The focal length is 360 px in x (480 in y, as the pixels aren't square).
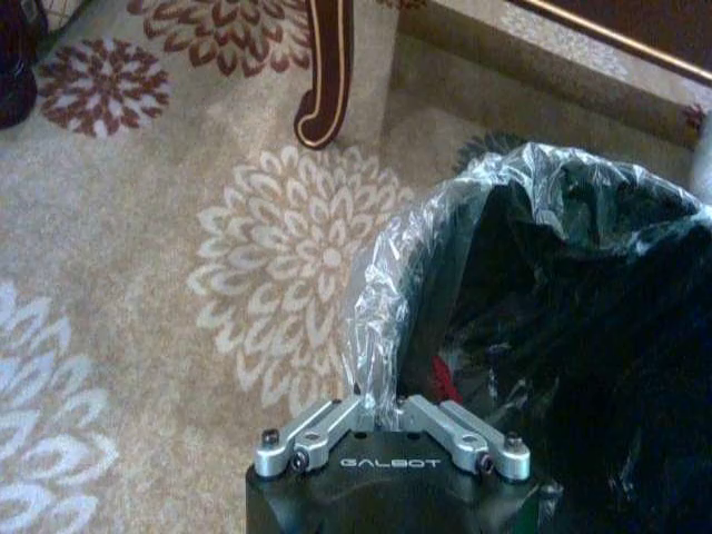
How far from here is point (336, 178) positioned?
69.0cm

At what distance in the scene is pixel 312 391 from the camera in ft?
1.68

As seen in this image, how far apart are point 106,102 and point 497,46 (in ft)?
3.25

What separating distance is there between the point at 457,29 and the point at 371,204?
61.4 cm

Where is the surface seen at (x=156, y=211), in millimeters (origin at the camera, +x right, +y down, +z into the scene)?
(-329, -67, 572)

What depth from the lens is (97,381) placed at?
44.9 cm

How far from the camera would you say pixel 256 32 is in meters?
0.82

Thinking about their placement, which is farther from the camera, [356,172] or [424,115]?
[424,115]

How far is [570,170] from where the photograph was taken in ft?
0.65

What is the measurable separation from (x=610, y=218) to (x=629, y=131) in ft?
3.42

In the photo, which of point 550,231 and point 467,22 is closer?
point 550,231

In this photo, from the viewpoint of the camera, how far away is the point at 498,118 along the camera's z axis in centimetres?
89.5

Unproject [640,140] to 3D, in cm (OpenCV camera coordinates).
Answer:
(78.1, -26.6, 99.7)

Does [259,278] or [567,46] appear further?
[567,46]

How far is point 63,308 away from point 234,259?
0.22 meters

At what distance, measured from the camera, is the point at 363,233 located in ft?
2.14

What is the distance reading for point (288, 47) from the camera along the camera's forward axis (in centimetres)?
82.0

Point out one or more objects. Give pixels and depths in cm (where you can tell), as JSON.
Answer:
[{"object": "bin", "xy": [523, 256]}, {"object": "carved table leg", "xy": [323, 79], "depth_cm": 61.7}]
